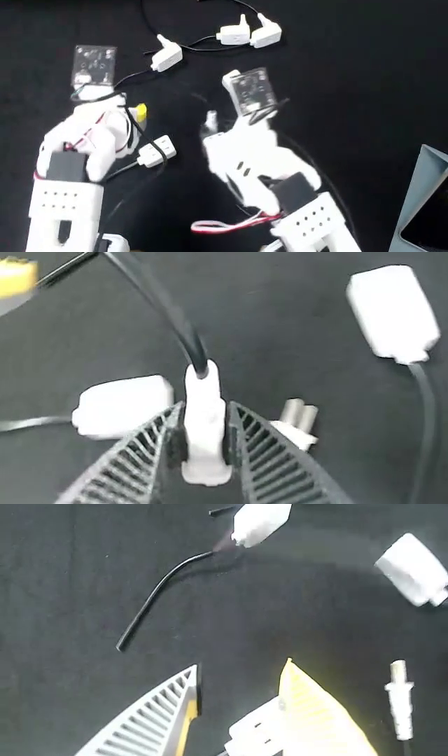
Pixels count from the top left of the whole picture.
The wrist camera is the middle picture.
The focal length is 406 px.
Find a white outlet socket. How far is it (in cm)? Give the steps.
Pixel: (119, 405)
Opposite edges: (71, 417), (173, 399)
Size in pixels = sqrt((173 - 71)^2 + (417 - 399)^2) = 104 px
Actual size ≈ 6.4 cm
Distance = focal length * actual size / size in pixels = 406 * 6.4 / 104 = 25.0 cm
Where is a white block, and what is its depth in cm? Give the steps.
Pixel: (392, 312)
Opposite edges: (374, 269), (416, 362)
Size in pixels = sqrt((416 - 374)^2 + (362 - 269)^2) = 102 px
Actual size ≈ 6.1 cm
Distance = focal length * actual size / size in pixels = 406 * 6.1 / 102 = 24.3 cm
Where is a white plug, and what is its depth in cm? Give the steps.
Pixel: (205, 426)
Opposite edges: (184, 423), (225, 423)
Size in pixels = 225 - 184 = 41 px
Actual size ≈ 1.3 cm
Distance = focal length * actual size / size in pixels = 406 * 1.3 / 41 = 12.9 cm
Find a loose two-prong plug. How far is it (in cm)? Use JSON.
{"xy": [299, 423], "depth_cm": 22.4}
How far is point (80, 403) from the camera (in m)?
0.253
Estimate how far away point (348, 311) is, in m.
0.250
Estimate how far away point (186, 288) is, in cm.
27.3
